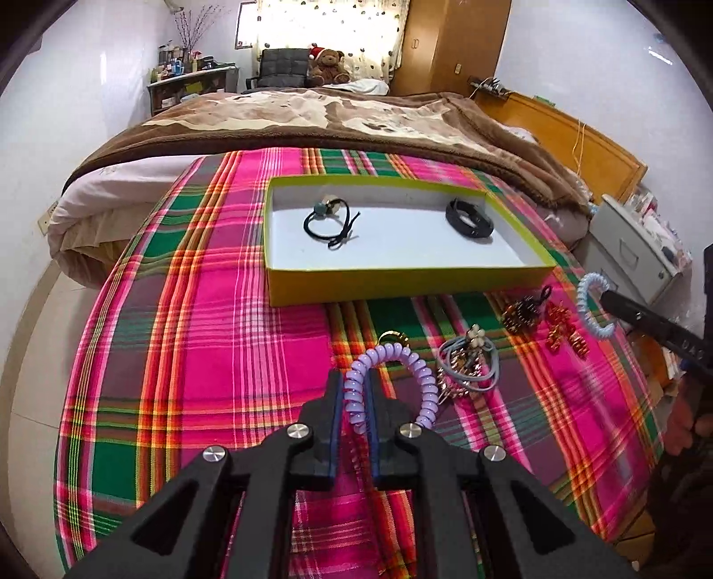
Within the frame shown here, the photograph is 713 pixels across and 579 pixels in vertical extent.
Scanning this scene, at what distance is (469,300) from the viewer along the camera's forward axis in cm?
22.3

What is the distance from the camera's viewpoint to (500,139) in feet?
3.179

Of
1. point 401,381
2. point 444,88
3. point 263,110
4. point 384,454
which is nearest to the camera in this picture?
point 384,454

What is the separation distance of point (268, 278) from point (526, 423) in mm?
202

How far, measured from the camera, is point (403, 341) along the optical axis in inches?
7.29

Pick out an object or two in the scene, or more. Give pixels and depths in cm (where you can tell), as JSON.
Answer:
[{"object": "cloth", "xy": [201, 356], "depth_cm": 15.4}, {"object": "purple coil tie", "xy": [392, 379]}, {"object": "box", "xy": [401, 285], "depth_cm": 19.5}]

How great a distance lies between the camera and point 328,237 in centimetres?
23.8

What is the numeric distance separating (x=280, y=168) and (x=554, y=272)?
397 mm

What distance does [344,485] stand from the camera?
12.0cm

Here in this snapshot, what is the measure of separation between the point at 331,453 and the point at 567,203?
99.3cm

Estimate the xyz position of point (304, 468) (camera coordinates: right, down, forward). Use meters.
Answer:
(-0.013, 0.043, 0.064)

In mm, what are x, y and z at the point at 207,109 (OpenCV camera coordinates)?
(-565, -772, 755)

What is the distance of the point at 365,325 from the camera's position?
191mm

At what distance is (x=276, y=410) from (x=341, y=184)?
23.6 centimetres

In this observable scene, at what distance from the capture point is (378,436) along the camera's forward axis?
0.248ft

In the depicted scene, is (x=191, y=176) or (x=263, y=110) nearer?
(x=191, y=176)

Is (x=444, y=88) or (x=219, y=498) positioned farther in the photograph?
(x=444, y=88)

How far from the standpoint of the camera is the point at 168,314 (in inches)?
6.61
